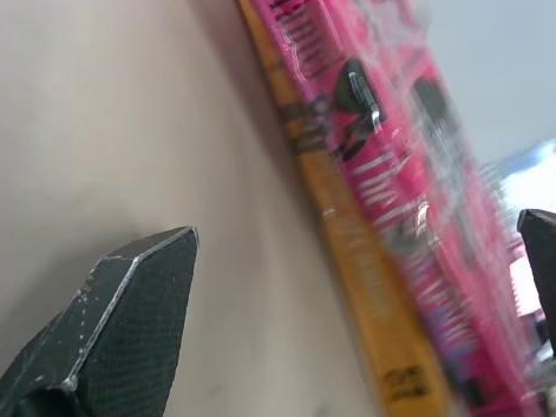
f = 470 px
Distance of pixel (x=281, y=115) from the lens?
Approx. 7.5 inches.

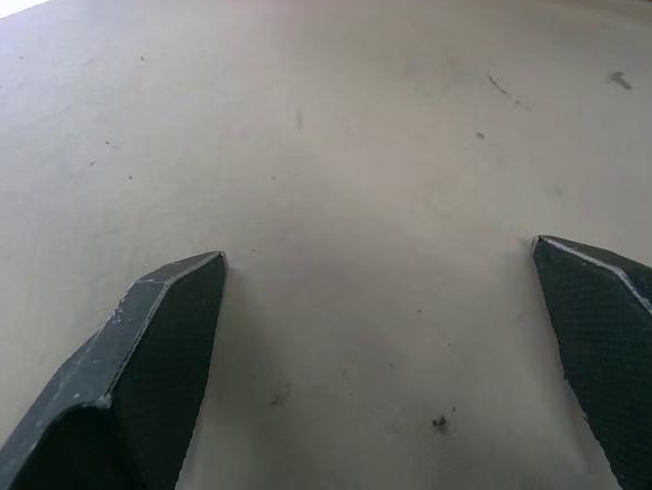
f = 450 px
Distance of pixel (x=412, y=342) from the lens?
Approx. 3.7 inches.

